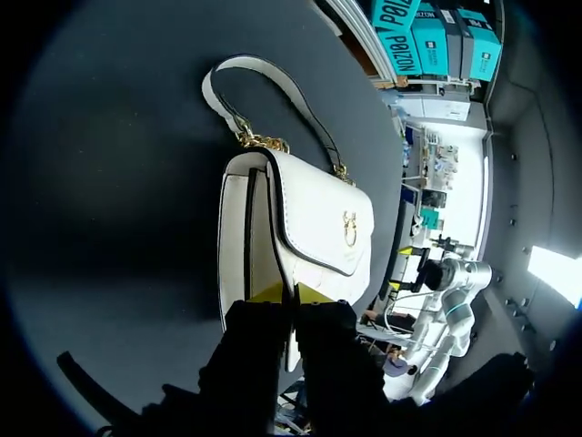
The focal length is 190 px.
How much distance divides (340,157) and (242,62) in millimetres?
178

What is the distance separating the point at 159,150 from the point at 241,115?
7.0cm

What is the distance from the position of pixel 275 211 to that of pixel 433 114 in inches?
181.26

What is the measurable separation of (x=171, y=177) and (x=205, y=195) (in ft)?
0.09

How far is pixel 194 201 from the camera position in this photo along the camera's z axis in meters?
0.12

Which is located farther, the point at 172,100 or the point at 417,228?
the point at 417,228

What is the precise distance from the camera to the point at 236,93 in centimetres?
12.8

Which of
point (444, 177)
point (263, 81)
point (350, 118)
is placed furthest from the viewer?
point (444, 177)

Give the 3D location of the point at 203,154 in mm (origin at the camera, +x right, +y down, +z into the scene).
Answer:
(-61, -44, 120)

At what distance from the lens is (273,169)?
9.9cm

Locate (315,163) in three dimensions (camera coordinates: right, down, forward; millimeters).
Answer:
(29, -64, 224)

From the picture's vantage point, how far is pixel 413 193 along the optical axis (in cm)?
377.3

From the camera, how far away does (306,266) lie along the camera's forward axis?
0.378ft

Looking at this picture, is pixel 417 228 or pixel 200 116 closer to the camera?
pixel 200 116

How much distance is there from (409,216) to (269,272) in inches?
59.70

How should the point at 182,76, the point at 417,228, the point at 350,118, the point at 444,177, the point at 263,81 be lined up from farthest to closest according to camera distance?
the point at 444,177, the point at 417,228, the point at 350,118, the point at 263,81, the point at 182,76

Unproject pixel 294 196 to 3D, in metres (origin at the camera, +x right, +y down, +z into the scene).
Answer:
(0.002, -0.011, 0.105)

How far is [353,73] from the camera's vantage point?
282 millimetres

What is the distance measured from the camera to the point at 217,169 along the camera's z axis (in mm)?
132

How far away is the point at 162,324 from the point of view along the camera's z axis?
10.6cm

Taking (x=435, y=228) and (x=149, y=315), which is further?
(x=435, y=228)

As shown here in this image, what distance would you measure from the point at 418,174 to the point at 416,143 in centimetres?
77.2

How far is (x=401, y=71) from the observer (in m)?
0.64
